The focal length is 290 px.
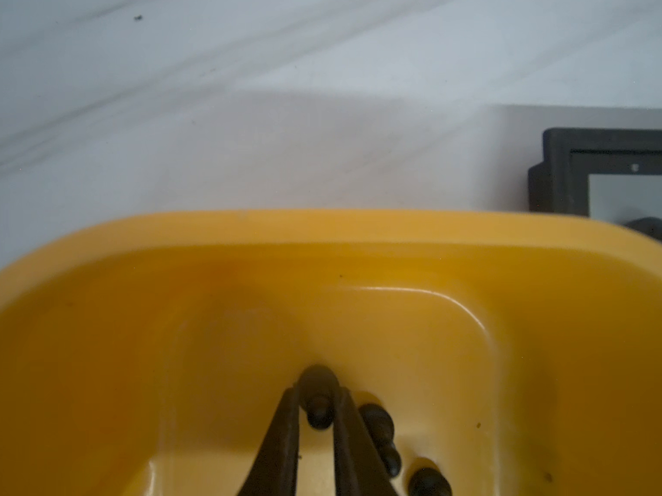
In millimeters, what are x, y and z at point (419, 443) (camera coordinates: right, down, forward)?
(33, 69, 113)

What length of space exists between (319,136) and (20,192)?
11.5 cm

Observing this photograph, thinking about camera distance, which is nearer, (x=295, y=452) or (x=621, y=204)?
(x=295, y=452)

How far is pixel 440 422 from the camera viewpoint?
11.4 cm

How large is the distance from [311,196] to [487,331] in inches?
3.27

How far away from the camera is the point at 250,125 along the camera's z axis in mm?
114

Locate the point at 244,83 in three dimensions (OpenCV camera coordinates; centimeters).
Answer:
(-3.5, -6.2, 11.4)

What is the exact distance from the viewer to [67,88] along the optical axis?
0.106 m

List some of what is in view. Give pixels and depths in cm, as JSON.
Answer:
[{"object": "yellow tray", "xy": [311, 231], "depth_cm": 4.9}]

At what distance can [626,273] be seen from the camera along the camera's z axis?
0.058 m

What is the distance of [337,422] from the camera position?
3.26 inches

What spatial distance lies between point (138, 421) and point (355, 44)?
157 millimetres

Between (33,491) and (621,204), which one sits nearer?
(33,491)

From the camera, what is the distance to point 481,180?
123 millimetres

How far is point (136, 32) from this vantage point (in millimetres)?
110

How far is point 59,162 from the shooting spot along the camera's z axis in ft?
0.345
